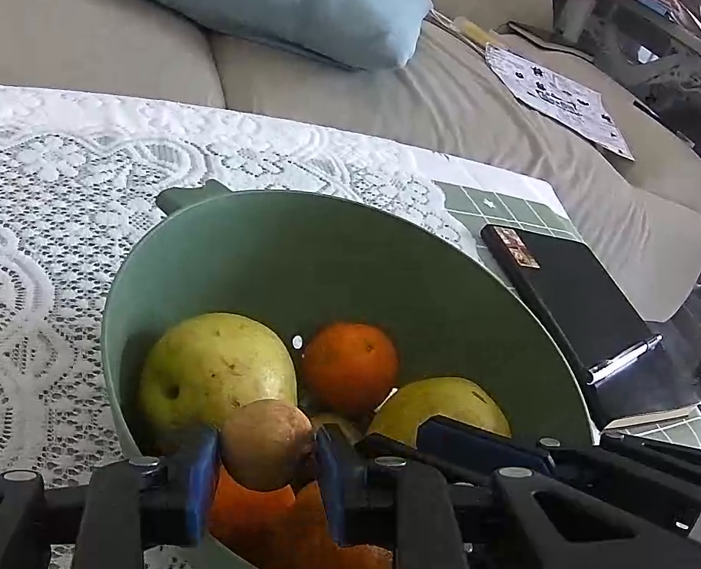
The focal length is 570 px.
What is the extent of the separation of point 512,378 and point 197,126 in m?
0.326

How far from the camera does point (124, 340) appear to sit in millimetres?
189

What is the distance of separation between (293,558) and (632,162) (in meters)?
1.046

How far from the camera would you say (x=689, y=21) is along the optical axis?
108.0 cm

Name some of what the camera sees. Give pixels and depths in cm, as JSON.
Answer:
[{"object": "green bowl", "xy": [325, 243], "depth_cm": 27.5}, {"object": "small brown fruit", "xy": [267, 443], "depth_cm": 14.2}]

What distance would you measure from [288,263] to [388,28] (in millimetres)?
458

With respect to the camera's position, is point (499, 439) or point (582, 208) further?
point (582, 208)

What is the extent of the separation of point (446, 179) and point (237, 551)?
460mm

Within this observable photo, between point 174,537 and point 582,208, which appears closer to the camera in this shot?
point 174,537

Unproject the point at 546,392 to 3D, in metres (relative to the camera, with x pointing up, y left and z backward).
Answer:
(-0.048, -0.090, -0.248)

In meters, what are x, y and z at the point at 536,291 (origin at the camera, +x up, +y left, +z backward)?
(-0.005, -0.146, -0.435)

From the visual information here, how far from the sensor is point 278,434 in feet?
0.470

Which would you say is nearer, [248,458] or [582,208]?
[248,458]

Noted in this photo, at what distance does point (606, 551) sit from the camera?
0.066 meters

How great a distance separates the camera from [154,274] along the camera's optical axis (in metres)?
0.207

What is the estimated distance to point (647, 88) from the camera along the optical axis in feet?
4.530

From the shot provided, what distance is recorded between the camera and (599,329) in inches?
17.03

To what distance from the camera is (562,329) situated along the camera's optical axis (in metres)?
0.408
